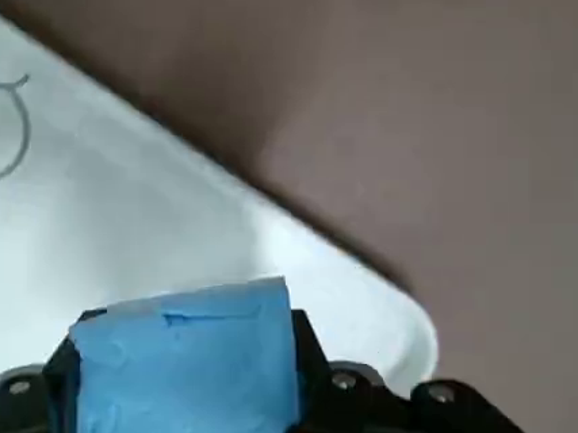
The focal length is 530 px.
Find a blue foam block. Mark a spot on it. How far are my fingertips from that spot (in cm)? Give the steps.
Where the fingertips would meet: at (199, 344), depth ~ 15.6 cm
Blue foam block: at (188, 395), depth ~ 12.1 cm
Forward = object depth - fingertip depth = 12.1 - 15.6 = -3.5 cm
Right of the fingertips ~ 0.0 cm
Down from the fingertips ~ 0.0 cm
Straight-line distance = sqrt(forward**2 + right**2 + down**2) = sqrt((-3.5)**2 + 0.0**2 + 0.0**2) = 3.5 cm
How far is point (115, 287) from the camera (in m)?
0.198
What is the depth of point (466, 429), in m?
0.092
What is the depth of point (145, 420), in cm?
12.0
